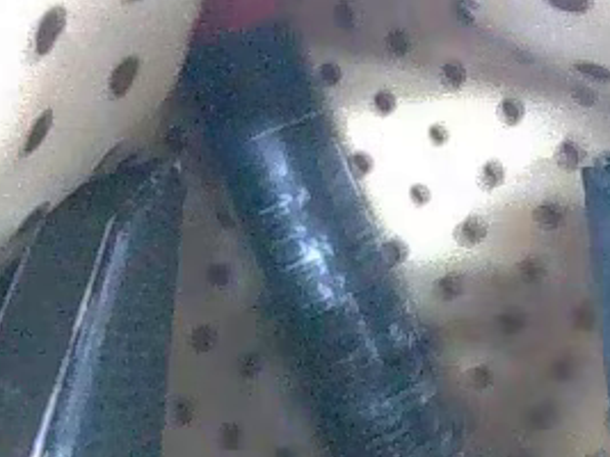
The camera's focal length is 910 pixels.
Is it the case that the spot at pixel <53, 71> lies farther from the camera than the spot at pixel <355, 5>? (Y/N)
N

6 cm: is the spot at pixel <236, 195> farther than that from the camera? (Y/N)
Y

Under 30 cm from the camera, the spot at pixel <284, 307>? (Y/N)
Y

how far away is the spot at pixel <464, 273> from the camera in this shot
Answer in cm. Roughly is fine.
12 cm

